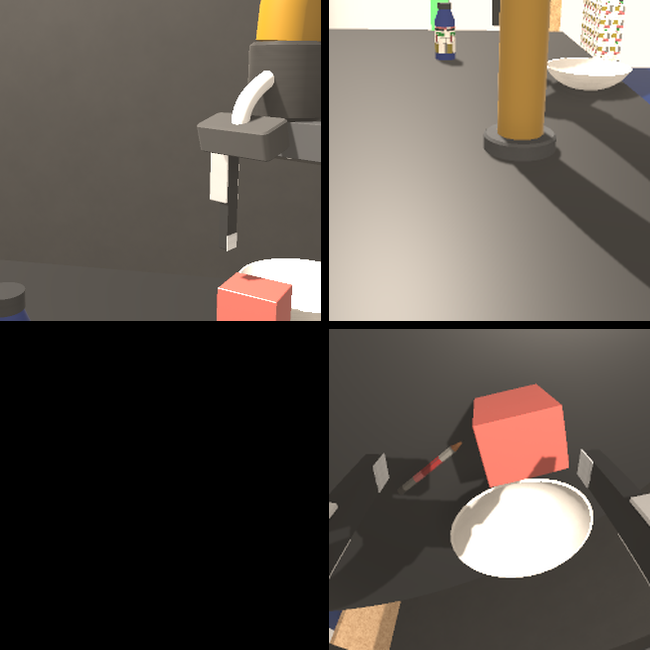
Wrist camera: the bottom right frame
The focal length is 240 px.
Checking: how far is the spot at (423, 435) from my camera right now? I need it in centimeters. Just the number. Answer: 22.5
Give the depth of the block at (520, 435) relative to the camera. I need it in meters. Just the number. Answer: 0.150
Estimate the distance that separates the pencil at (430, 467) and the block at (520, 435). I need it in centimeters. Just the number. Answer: 11.9
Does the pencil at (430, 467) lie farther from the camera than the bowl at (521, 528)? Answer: No.
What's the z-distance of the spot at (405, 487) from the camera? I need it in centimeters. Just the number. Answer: 25.1
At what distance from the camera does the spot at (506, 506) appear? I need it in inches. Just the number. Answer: 10.8
